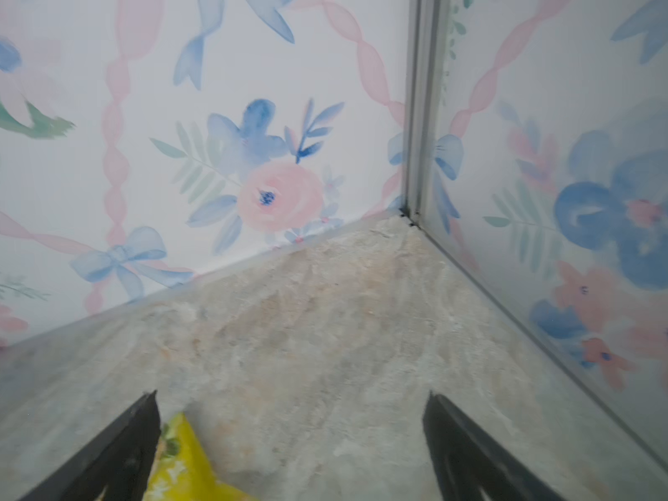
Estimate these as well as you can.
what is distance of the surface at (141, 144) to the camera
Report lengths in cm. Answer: 34.0
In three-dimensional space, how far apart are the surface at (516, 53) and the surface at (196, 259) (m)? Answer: 0.492
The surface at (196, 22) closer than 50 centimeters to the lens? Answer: Yep
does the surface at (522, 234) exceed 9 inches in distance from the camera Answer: Yep
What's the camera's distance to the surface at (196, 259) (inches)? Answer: 18.1
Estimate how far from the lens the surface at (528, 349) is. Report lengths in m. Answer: 0.330
